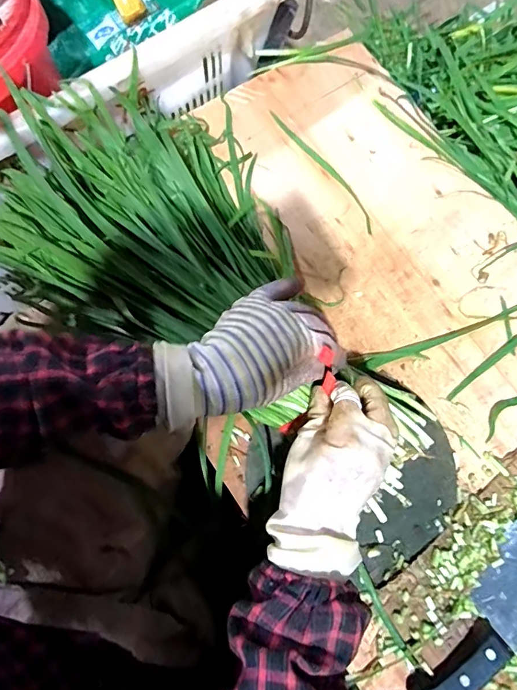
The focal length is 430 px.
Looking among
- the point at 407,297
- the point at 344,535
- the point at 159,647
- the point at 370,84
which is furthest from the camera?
the point at 370,84

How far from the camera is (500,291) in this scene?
0.485 metres

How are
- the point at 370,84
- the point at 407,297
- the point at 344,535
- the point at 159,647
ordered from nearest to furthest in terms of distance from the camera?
the point at 344,535 → the point at 159,647 → the point at 407,297 → the point at 370,84

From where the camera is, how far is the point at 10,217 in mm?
449

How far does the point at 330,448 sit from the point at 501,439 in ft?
0.787

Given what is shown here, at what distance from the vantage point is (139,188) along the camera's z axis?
454 mm

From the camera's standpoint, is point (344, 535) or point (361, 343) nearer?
point (344, 535)

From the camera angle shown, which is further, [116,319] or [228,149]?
[228,149]

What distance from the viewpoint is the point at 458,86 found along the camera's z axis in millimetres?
545

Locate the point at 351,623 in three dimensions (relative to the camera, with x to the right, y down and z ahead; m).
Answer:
(0.061, 0.179, 0.276)

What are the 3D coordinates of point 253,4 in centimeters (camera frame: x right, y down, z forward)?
(-0.5, -36.2, 45.2)

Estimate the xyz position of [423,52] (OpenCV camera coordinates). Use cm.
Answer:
(24.0, -42.3, 60.8)

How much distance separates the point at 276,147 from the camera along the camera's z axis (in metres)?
0.518

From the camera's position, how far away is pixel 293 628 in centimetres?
27.3

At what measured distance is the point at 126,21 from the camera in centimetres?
51.2

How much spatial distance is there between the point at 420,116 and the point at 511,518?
0.479 meters

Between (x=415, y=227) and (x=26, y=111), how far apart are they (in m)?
0.423

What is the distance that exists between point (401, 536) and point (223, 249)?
34.1cm

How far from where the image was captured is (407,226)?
50.2cm

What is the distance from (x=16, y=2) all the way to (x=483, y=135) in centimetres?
52.2

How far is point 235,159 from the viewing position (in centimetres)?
51.6

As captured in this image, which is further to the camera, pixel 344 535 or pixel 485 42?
pixel 485 42

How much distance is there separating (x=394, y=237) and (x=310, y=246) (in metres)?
0.100
